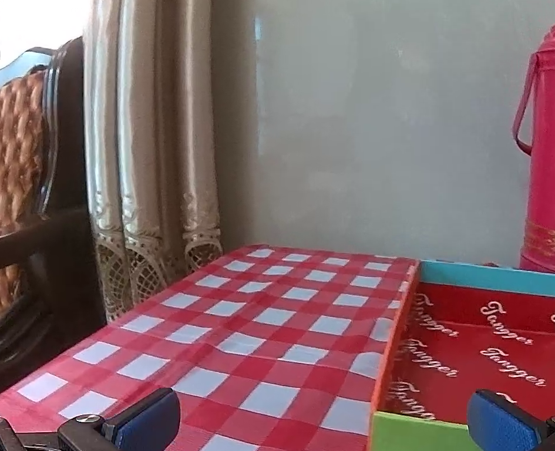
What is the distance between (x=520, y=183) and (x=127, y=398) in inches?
21.60

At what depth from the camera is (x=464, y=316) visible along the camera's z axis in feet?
1.214

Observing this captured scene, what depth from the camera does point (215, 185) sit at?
0.692 metres

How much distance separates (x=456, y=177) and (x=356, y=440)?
0.454m

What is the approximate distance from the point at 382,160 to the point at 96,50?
1.559 ft

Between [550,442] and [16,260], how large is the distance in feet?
2.236

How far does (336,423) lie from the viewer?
0.810ft

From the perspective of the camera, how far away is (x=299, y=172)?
0.683m

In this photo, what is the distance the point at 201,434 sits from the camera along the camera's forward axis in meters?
0.242

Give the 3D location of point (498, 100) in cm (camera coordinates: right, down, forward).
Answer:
(30.0, -18.4, 54.1)

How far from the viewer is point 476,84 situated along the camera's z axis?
54.9cm

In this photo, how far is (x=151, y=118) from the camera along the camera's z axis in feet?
2.055

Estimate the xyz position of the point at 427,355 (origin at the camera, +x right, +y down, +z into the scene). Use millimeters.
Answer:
(118, 101, 320)

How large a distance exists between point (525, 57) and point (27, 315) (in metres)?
0.878

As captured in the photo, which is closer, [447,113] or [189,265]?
[447,113]

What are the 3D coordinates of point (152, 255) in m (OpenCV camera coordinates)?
(-0.188, 0.042, 0.642)

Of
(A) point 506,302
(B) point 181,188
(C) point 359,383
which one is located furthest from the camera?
(B) point 181,188

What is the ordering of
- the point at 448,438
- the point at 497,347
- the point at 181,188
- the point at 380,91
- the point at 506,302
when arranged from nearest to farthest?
the point at 448,438
the point at 497,347
the point at 506,302
the point at 380,91
the point at 181,188

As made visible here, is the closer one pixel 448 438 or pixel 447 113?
pixel 448 438

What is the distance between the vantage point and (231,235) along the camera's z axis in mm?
752

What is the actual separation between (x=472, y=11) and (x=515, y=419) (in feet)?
1.988

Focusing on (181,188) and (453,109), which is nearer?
(453,109)

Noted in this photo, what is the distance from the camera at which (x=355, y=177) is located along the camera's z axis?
0.647 metres
